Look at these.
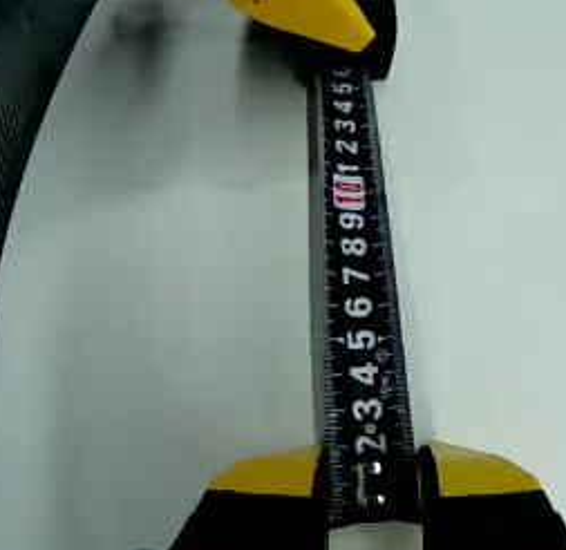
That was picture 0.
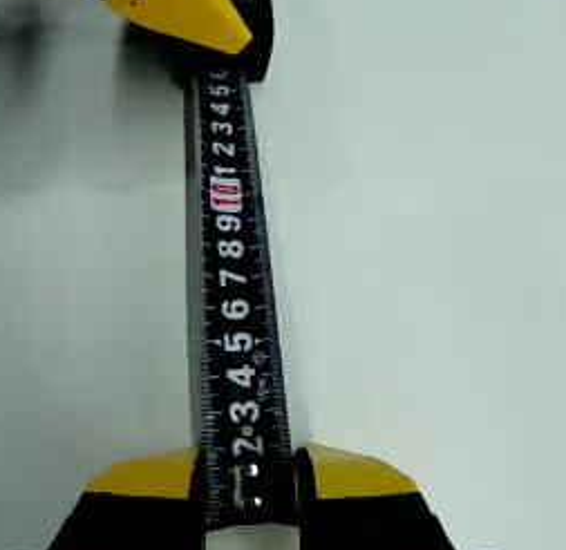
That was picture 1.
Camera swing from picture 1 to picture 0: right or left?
left
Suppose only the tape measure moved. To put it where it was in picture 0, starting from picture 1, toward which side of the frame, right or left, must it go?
right
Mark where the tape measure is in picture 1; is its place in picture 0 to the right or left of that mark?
right
